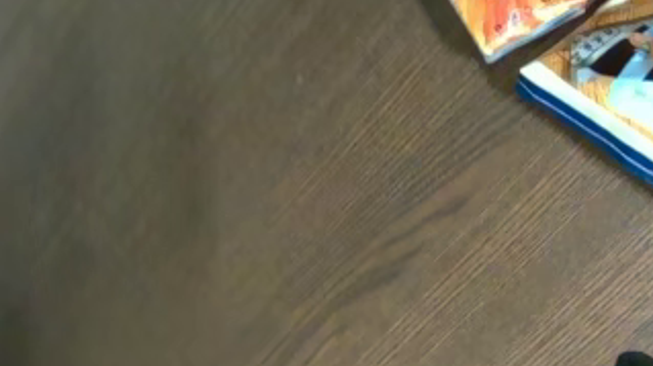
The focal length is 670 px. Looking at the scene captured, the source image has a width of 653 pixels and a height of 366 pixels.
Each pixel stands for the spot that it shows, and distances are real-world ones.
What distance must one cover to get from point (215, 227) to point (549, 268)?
0.617 ft

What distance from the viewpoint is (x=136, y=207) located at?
42.2 cm

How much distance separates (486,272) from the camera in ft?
1.141

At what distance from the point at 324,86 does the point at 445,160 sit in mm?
80

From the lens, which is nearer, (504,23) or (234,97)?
(504,23)

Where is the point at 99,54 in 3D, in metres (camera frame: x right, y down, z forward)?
(-0.152, -0.086, 0.432)

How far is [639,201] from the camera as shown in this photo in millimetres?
323

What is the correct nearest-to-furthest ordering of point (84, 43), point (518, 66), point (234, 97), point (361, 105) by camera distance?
point (518, 66), point (361, 105), point (234, 97), point (84, 43)

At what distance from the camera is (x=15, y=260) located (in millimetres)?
457

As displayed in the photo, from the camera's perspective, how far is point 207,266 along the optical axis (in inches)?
15.90

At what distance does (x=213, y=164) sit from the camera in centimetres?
40.1

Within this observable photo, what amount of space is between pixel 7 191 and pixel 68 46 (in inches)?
4.48

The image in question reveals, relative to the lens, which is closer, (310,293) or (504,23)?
(504,23)

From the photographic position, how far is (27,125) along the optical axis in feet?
1.488

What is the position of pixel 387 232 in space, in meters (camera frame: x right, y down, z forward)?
(0.033, 0.026, 0.365)

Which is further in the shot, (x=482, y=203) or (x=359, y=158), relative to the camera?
(x=359, y=158)

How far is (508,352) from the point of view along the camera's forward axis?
345 millimetres

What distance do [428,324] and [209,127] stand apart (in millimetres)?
171

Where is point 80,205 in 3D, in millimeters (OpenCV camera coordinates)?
(-165, 15, 437)

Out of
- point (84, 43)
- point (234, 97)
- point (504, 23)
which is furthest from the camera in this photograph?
point (84, 43)

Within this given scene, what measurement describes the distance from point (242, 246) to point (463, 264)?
12.8 cm

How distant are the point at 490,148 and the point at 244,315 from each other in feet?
0.560

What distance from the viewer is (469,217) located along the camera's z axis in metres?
0.350
